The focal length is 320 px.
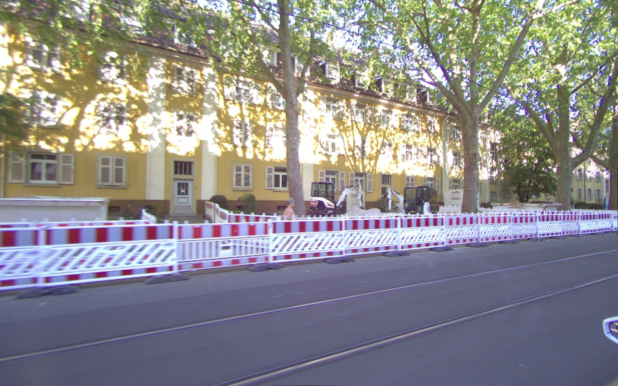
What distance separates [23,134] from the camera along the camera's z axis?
13938 millimetres

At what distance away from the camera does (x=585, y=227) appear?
16.3 metres

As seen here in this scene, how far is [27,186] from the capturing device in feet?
53.9

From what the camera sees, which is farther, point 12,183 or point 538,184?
point 538,184

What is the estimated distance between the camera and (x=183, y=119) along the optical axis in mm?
20158

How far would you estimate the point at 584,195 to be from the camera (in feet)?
171

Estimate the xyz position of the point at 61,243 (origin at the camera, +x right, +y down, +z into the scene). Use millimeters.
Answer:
(-4251, 781, 5384)

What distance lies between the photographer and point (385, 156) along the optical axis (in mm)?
29102

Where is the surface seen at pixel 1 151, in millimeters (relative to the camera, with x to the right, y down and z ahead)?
(-14553, -1978, 14895)

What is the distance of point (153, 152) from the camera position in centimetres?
1925

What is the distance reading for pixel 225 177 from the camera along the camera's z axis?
21.7 metres

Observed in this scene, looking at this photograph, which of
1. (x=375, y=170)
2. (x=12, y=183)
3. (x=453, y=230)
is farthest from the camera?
(x=375, y=170)

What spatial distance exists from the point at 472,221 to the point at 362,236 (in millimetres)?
4249

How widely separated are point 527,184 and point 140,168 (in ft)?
132

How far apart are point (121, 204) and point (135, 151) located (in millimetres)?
3140

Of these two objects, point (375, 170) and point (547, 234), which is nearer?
point (547, 234)

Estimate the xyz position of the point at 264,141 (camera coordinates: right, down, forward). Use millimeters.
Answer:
(-3422, -3809, 23096)

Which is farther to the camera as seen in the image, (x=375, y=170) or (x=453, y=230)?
(x=375, y=170)

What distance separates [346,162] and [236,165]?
377 inches

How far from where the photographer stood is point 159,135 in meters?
19.4

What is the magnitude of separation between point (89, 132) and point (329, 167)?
53.0ft

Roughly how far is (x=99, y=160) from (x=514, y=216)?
21.0 meters

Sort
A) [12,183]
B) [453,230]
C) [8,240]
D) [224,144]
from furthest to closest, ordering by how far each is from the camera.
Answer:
[224,144] → [12,183] → [453,230] → [8,240]
